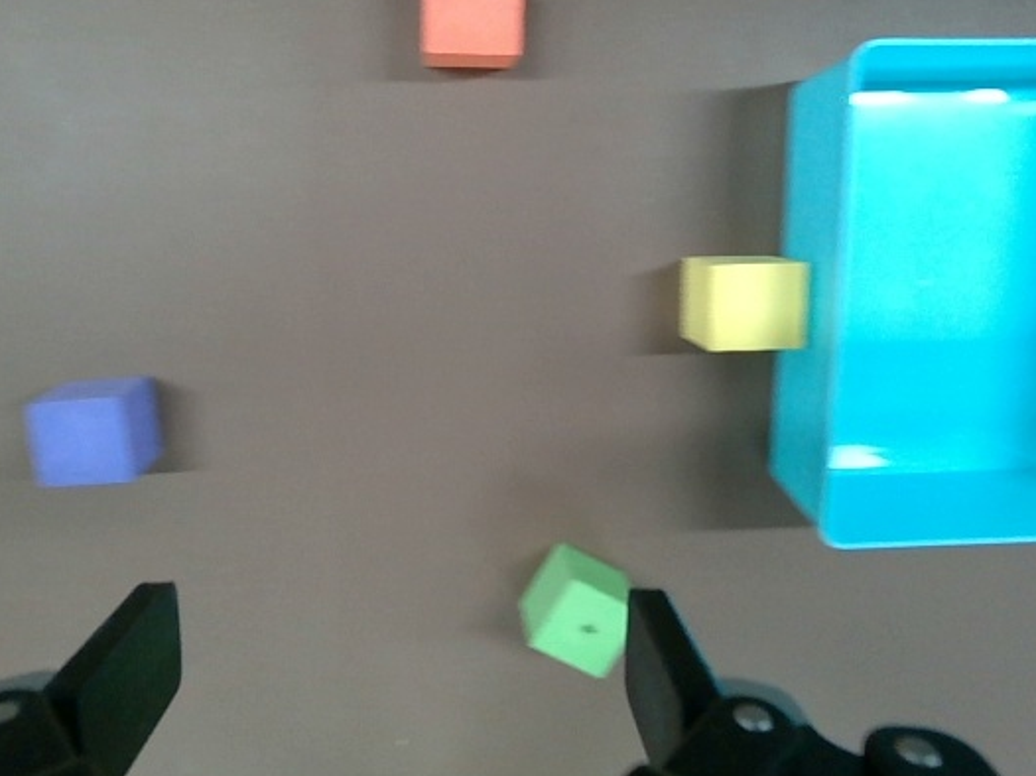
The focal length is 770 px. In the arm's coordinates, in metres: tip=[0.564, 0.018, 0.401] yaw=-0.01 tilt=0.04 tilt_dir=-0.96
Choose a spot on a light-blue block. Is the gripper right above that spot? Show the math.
Light-blue block: pixel (93, 432)
Going straight down, the gripper lands at: (427, 329)
Offset right in the image ≈ -0.224 m
Offset up in the image ≈ -0.059 m
Image right, in the arm's axes = (cos(yaw), sin(yaw)) = (cos(-0.01), sin(-0.01)) = (1.000, -0.010)
Image up, in the arm's axes = (-sin(yaw), cos(yaw)) = (0.010, 1.000)
Move = offset right · image right + offset up · image up = -0.224 · (1.000, -0.010) + (-0.059) · (0.010, 1.000) = (-0.225, -0.057) m
Target = tip + move = (0.564, 0.018) + (-0.225, -0.057) = (0.339, -0.039) m
Distance to move = √((-0.225)² + (-0.057)²) = 0.232 m
Lined up (within 0.02 m)? 0.232 ≥ 0.02, so no
